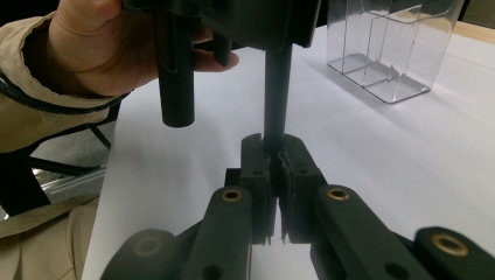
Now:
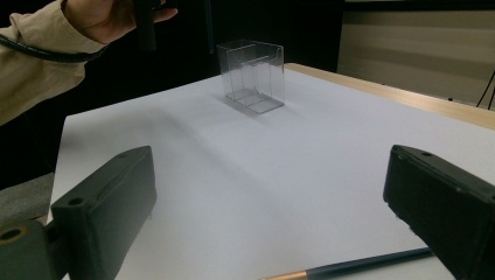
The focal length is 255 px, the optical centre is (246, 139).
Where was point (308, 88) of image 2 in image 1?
[470, 60]
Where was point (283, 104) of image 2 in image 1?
[429, 89]
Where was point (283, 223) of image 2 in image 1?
out of view
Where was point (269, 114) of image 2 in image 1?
[405, 107]
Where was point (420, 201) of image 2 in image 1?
on the gripper
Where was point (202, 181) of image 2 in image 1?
hidden
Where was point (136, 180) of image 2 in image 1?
on the gripper
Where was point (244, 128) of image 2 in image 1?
[366, 130]
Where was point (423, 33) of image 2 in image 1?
out of view
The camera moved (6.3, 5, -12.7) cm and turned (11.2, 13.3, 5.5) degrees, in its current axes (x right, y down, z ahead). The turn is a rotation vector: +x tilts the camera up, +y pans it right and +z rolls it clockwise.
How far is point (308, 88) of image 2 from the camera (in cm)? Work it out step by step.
Match in image 1: (470, 60)
Lens distortion: small
Corrected for the turn = (470, 60) rotated by (-11.2, -13.3, -5.5) degrees = (371, 105)
Parallax in x = 371 - 308 = 63 px
Pixels from centre = 371 - 246 = 125 px
Depth = (focal length * move right - pixels from centre * move ahead) / parallax = (255 * 6.3 - 125 * (-12.7)) / 63 = (1606.5 - (-1587.5)) / 63 = 3194 / 63 = 50.7 cm
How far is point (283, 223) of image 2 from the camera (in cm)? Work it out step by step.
Match in image 1: out of view, so can't triangulate
Depth by eye ~ 23.2 cm
